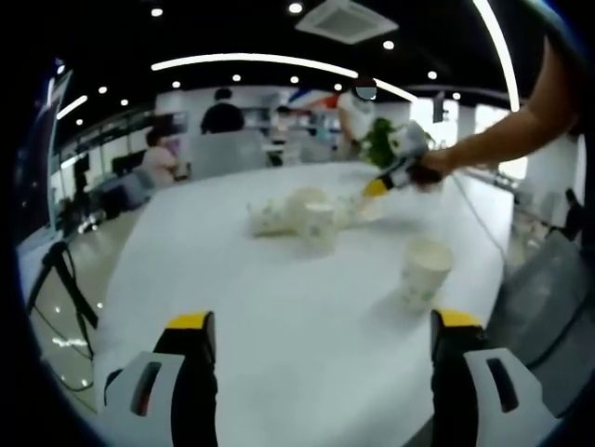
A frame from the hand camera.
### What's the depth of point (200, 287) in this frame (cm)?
About 25.9cm

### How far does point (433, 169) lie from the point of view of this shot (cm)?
About 35.8cm

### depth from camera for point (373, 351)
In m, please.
About 0.181m

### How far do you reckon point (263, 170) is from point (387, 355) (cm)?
About 109.8cm

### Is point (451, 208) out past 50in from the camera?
No

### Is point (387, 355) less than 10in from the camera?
Yes

